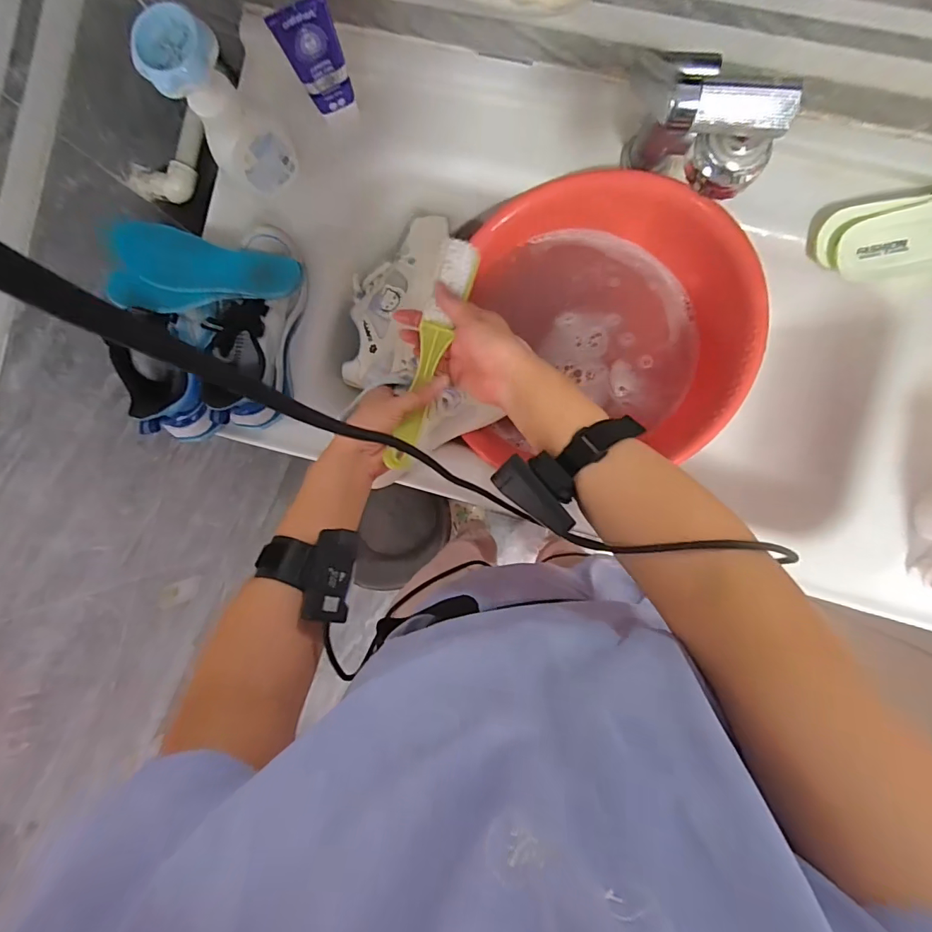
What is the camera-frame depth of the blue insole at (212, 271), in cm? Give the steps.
Edges: (109, 252), (303, 279)
True size parallel to the image plane ≈ 21.6 cm
Apparent size = √((303 - 109)² + (279 - 252)²) = 196 px
Focal length ≈ 470 px
Depth = focal length × true size / apparent size = 470 × 21.6 / 196 = 51.8 cm
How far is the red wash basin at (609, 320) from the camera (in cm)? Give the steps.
Edges: (488, 212), (734, 414)
True size parallel to the image plane ≈ 37.4 cm
Apparent size = √((734 - 488)² + (414 - 212)²) = 318 px
Depth = focal length × true size / apparent size = 470 × 37.4 / 318 = 55.3 cm
